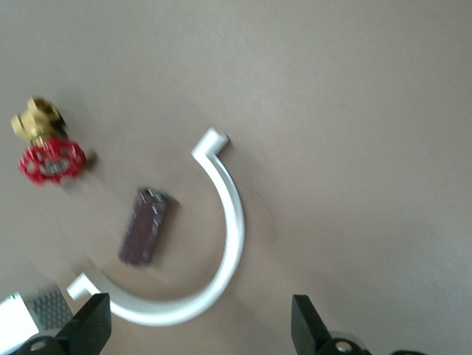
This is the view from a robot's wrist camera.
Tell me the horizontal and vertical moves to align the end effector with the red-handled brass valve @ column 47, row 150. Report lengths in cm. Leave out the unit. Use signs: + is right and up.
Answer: -12.9, 9.0
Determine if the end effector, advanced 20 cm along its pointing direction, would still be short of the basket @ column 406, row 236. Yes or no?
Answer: not in the image
